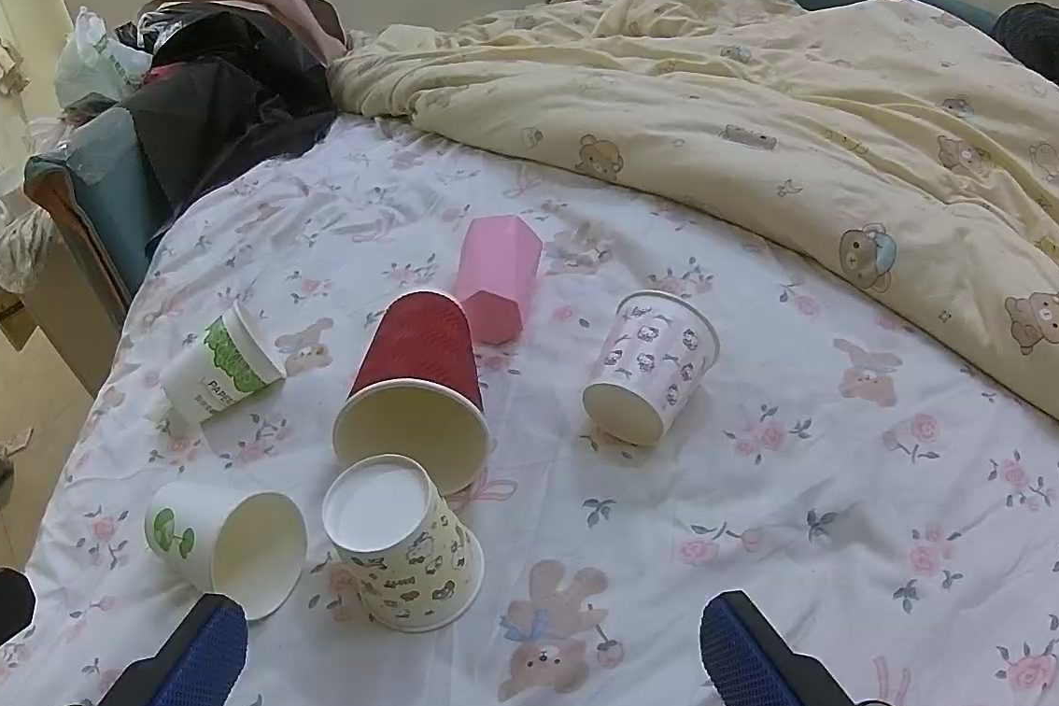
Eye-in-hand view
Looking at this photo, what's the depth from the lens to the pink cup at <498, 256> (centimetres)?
41.8 centimetres
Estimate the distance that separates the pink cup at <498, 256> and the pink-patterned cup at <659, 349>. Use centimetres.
16.4 centimetres
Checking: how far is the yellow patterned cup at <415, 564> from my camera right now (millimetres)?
252 millimetres
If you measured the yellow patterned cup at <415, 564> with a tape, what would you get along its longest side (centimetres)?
9.1 centimetres
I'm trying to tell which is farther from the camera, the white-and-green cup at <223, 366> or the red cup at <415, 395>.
The white-and-green cup
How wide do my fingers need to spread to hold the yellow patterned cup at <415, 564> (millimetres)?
53 millimetres
